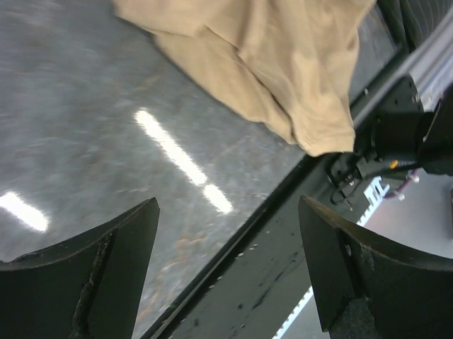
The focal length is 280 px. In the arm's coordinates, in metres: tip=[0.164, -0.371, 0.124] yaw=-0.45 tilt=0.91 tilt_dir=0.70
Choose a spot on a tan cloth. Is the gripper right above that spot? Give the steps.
Tan cloth: pixel (276, 59)
Spot straight below the gripper: (169, 182)
Gap right in the image ≈ 0.095 m
Gap up in the image ≈ 0.114 m
Image right, in the arm's axes = (cos(yaw), sin(yaw)) = (cos(-0.45), sin(-0.45)) = (0.900, -0.435)
Image up, in the arm's axes = (-sin(yaw), cos(yaw)) = (0.435, 0.900)
Move = gap right × image right + gap up × image up = 0.095 × (0.900, -0.435) + 0.114 × (0.435, 0.900) = (0.135, 0.061) m
Goal = tip + move = (0.164, -0.371) + (0.135, 0.061) = (0.299, -0.310) m
Distance to move = √(0.135² + 0.061²) = 0.148 m
Lined up (within 0.02 m)? 0.148 ≥ 0.02, so no
